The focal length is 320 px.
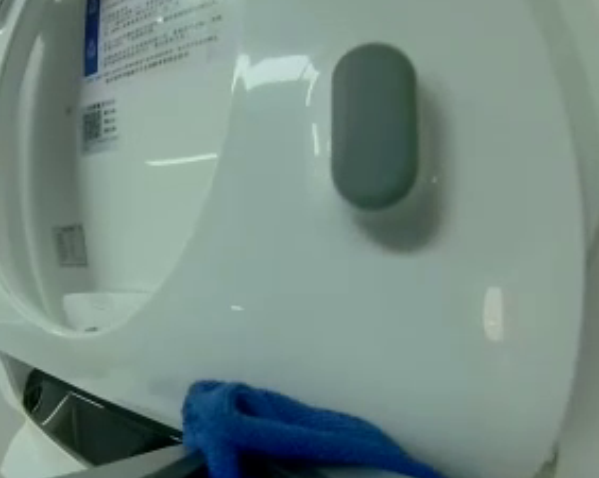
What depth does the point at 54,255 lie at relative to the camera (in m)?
0.255

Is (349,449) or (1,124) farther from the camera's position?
(1,124)

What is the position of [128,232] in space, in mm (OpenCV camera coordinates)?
(-128, -8, 222)

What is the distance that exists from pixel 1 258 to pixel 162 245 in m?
0.116

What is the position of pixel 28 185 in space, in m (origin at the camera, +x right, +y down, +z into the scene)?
(-0.260, -0.062, 0.250)

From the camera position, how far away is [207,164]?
0.632 feet

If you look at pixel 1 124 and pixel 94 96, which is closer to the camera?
pixel 1 124

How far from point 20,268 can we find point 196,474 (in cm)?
31.5

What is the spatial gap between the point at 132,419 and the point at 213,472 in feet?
0.429

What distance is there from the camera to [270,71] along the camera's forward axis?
168 mm

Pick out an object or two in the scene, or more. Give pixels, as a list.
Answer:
- raised toilet seat (415, 175)

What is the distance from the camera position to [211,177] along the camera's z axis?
18.8cm

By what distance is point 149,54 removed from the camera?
0.643 ft

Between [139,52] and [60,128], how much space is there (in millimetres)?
104

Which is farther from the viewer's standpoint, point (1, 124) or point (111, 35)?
point (111, 35)

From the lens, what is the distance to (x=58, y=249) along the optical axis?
9.92 inches

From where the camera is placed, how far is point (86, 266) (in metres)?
0.243

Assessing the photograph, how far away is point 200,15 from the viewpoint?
0.180 m
